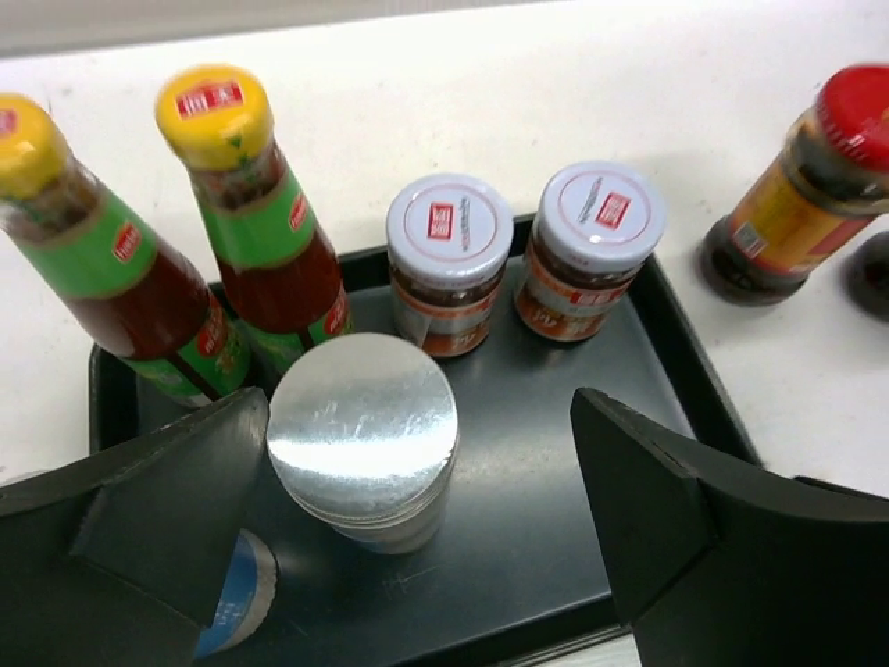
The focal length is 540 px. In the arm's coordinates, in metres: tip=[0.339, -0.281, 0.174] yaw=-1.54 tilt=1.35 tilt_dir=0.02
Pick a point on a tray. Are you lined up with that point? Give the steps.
Tray: at (507, 587)
Going straight down, the gripper lands at: (416, 419)
Offset right in the picture ~ 0.051 m
Offset up in the picture ~ -0.040 m
Picture right, in the arm's axes = (cos(yaw), sin(yaw)) = (cos(-1.54), sin(-1.54)) = (0.031, -1.000)
Picture up, in the arm's axes = (-sin(yaw), cos(yaw)) = (1.000, 0.031)
Move = offset right * picture right + offset up * picture up = 0.051 * (0.031, -1.000) + (-0.040) * (1.000, 0.031) = (-0.038, -0.052) m
Target = tip + move = (0.339, -0.281) + (-0.038, -0.052) = (0.301, -0.333) m
Distance to move = sqrt((-0.038)**2 + (-0.052)**2) = 0.064 m
Lined up (within 0.02 m)? 0.064 >= 0.02, so no
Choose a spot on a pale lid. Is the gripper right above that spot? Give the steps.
Pale lid: at (449, 221)
Going straight down, the gripper lands at: (416, 419)
Offset right in the picture ~ 0.015 m
Offset up in the picture ~ 0.116 m
Picture right, in the arm's axes = (cos(yaw), sin(yaw)) = (cos(-1.54), sin(-1.54)) = (0.031, -1.000)
Picture up, in the arm's axes = (-sin(yaw), cos(yaw)) = (1.000, 0.031)
Move = offset right * picture right + offset up * picture up = 0.015 * (0.031, -1.000) + 0.116 * (1.000, 0.031) = (0.116, -0.011) m
Target = tip + move = (0.339, -0.281) + (0.116, -0.011) = (0.455, -0.292) m
Distance to move = sqrt(0.116**2 + (-0.011)**2) = 0.117 m
Lined up (within 0.02 m)? 0.117 >= 0.02, so no
